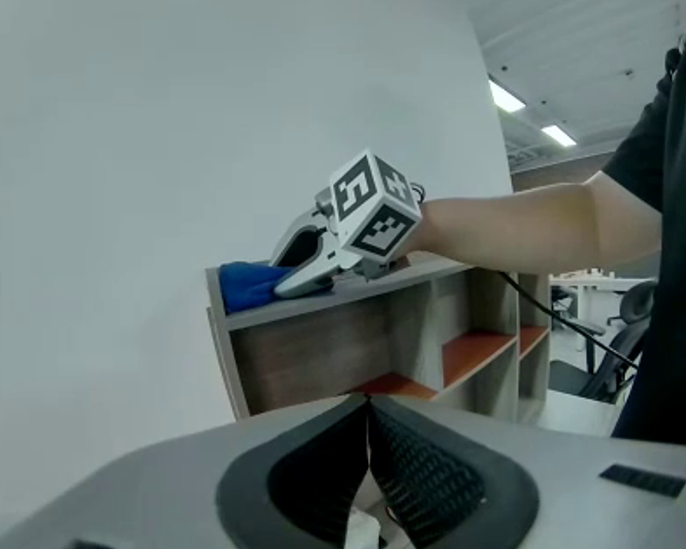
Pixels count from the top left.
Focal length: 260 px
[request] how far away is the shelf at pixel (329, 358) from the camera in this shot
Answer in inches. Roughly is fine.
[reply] About 18 inches from the camera.
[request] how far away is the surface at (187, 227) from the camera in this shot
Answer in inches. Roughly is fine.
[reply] About 14 inches from the camera.
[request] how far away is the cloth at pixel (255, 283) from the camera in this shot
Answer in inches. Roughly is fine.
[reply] About 12 inches from the camera.
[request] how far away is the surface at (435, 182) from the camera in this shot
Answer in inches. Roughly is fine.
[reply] About 24 inches from the camera.
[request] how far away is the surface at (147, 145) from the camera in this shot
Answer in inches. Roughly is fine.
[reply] About 12 inches from the camera.
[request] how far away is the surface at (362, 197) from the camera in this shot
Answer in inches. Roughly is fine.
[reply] About 9 inches from the camera.
